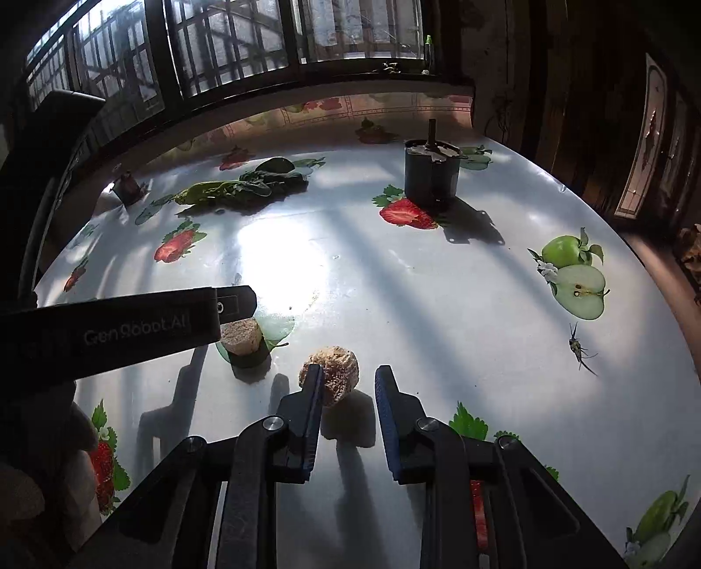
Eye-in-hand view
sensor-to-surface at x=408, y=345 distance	15.6cm
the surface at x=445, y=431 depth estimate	7.3cm
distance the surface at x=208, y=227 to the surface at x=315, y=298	18.1cm
